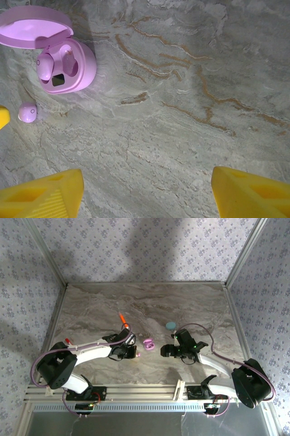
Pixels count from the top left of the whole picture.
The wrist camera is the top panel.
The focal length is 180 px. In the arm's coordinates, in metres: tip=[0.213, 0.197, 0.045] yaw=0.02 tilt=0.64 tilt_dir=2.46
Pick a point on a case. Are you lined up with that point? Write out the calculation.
Case: pixel (83, 63)
Where the gripper would land, going straight down: (169, 159)
Offset right in the image ≈ -0.058 m
Offset up in the image ≈ 0.067 m
Image right, in the arm's axes = (cos(yaw), sin(yaw)) = (cos(0.02), sin(0.02)) = (1.000, 0.020)
Image up, in the arm's axes = (-sin(yaw), cos(yaw)) = (-0.020, 1.000)
Move = offset right · image right + offset up · image up = -0.058 · (1.000, 0.020) + 0.067 · (-0.020, 1.000) = (-0.059, 0.066) m
Goal = tip + move = (0.213, 0.197) + (-0.059, 0.066) = (0.154, 0.263) m
Length of the move = √((-0.059)² + 0.066²) = 0.089 m
Lined up (within 0.02 m)? 0.089 ≥ 0.02, so no
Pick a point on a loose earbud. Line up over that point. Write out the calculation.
Loose earbud: pixel (27, 111)
Where the gripper would land, going straight down: (169, 159)
Offset right in the image ≈ -0.150 m
Offset up in the image ≈ 0.031 m
Image right, in the arm's axes = (cos(yaw), sin(yaw)) = (cos(0.02), sin(0.02)) = (1.000, 0.020)
Image up, in the arm's axes = (-sin(yaw), cos(yaw)) = (-0.020, 1.000)
Move = offset right · image right + offset up · image up = -0.150 · (1.000, 0.020) + 0.031 · (-0.020, 1.000) = (-0.151, 0.028) m
Goal = tip + move = (0.213, 0.197) + (-0.151, 0.028) = (0.062, 0.225) m
Length of the move = √((-0.151)² + 0.028²) = 0.154 m
Lined up before moving (within 0.02 m)? 0.154 ≥ 0.02, so no
